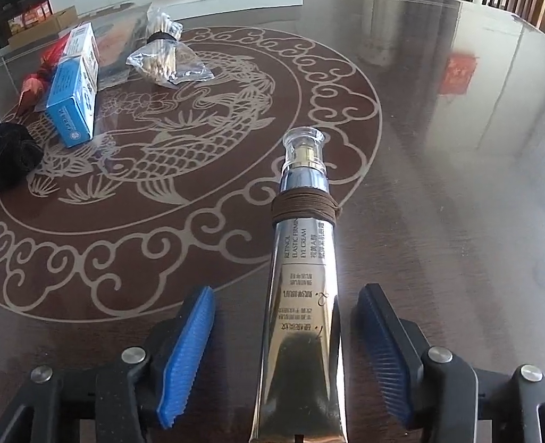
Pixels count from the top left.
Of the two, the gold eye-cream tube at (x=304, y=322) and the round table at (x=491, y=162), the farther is the round table.
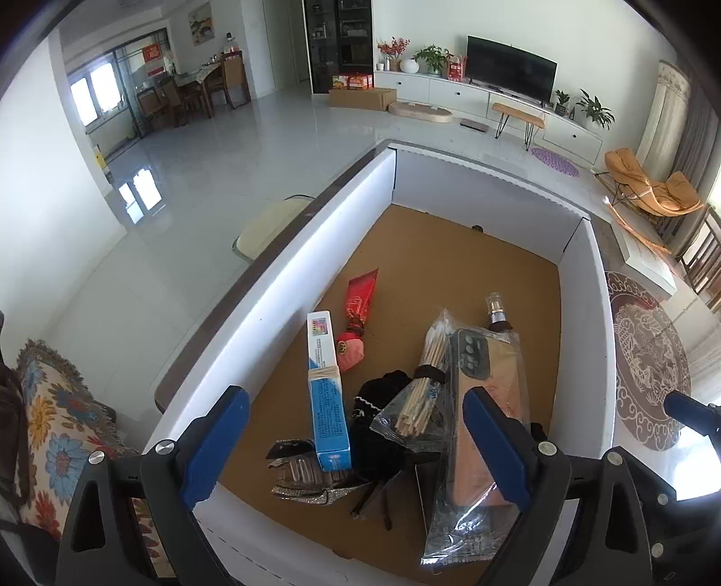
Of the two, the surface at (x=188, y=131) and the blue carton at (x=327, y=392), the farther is the surface at (x=188, y=131).
